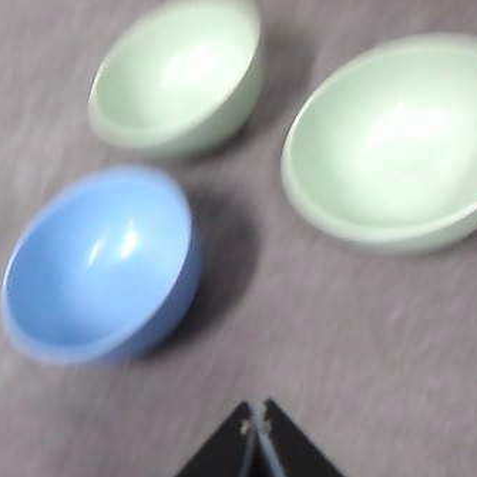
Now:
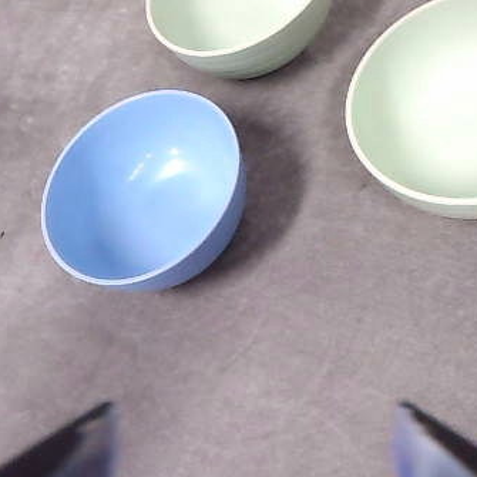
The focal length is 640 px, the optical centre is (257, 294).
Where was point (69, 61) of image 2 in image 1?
[27, 163]
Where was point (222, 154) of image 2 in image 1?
[177, 224]
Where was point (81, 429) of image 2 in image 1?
on the gripper
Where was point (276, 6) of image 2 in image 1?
[218, 90]
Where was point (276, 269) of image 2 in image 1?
[241, 327]
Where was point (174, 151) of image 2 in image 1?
[128, 229]
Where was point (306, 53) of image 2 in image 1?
[246, 130]
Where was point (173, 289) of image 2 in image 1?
[140, 361]
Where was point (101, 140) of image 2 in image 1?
[60, 225]
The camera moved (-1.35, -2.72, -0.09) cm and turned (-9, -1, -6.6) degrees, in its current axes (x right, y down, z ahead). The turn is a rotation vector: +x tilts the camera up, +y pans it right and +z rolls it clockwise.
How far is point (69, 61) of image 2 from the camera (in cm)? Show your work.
In image 1: (27, 163)
Lens distortion: small
With the camera's turn undone = (27, 163) rotated by (9, 1, 6.6) degrees = (52, 29)
Shift in y = 29 - 61 = -32 px
Pixels from centre = 29 - 294 = -265 px
Depth = (focal length · move down - pixels from centre · move ahead) / shift = (640 · (-2.72) - (-265) · (-0.09)) / (-32) = (-1740.8 - 23.85) / (-32) = -1764.65 / (-32) = 55.1 cm
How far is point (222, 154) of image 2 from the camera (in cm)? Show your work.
In image 1: (177, 224)
Lens distortion: small
With the camera's turn undone = (177, 224) rotated by (9, 1, 6.6) degrees = (201, 112)
Shift in y = 112 - 154 = -42 px
Pixels from centre = 112 - 294 = -182 px
Depth = (focal length · move down - pixels from centre · move ahead) / shift = (640 · (-2.72) - (-182) · (-0.09)) / (-42) = (-1740.8 - 16.38) / (-42) = -1757.18 / (-42) = 41.8 cm
